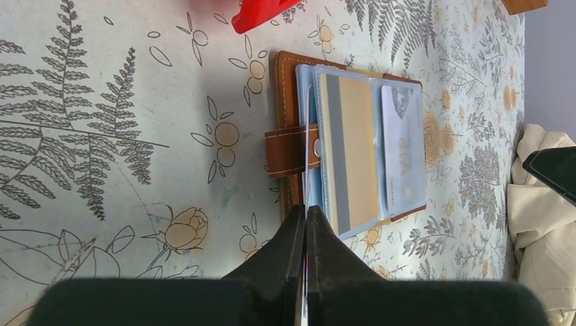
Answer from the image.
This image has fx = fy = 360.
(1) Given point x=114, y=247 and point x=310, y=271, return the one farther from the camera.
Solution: Point x=114, y=247.
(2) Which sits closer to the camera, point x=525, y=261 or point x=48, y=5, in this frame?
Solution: Point x=48, y=5.
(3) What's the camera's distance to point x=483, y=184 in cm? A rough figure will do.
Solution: 42 cm.
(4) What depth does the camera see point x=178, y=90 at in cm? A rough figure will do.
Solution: 15 cm.
